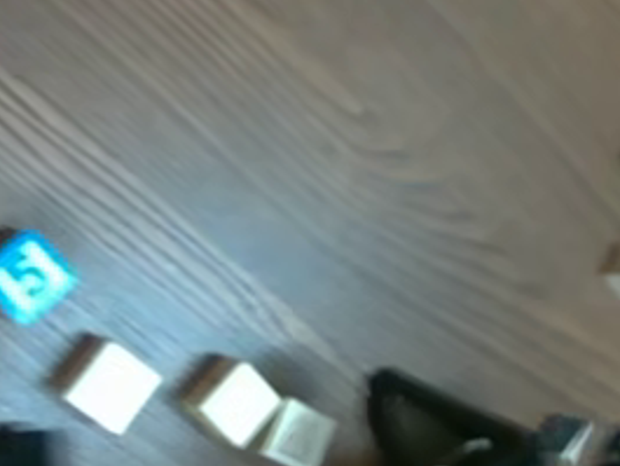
estimated depth of the blue cube seen at (26,279) (millimetres): 315
grip width for the wooden cube seen at (230,399) (millimetres): 40
depth reading for the wooden cube seen at (230,399) (millimetres): 355
